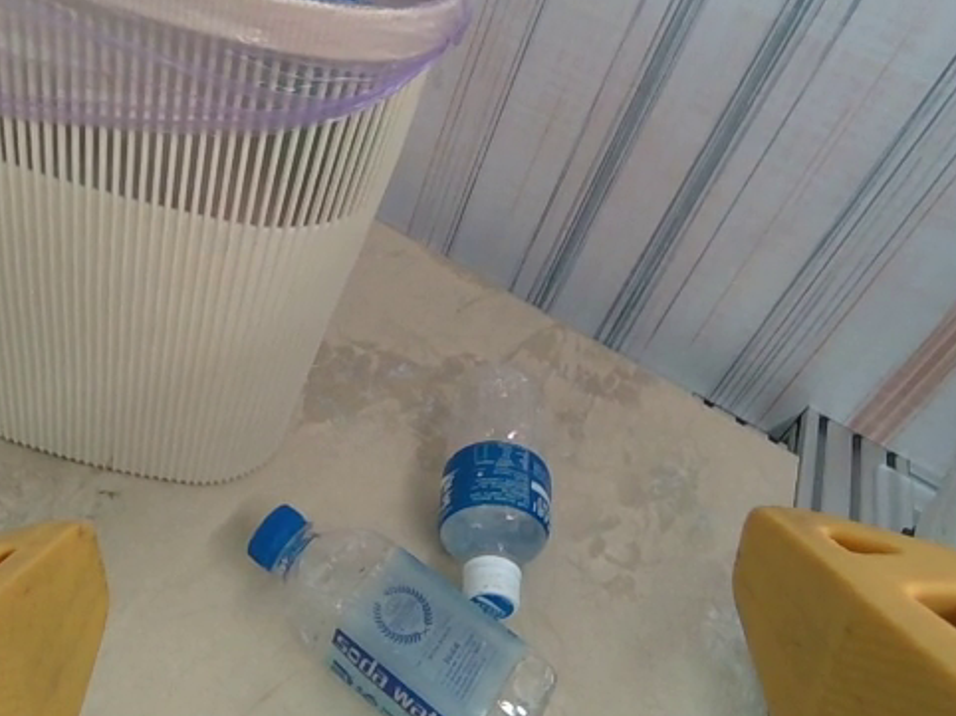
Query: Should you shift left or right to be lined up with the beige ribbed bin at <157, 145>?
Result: Left
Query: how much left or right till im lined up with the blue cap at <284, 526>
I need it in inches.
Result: Left: 2.6 inches
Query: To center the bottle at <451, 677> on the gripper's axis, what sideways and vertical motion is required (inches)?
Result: Right: 0.7 inches, then down: 9.8 inches
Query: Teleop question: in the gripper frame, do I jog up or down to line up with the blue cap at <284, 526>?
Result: Down
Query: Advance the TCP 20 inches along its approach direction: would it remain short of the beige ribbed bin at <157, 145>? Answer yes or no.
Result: No
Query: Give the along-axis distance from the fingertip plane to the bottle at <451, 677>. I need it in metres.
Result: About 0.163 metres
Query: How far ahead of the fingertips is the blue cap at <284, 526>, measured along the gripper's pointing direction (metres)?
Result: About 0.230 metres
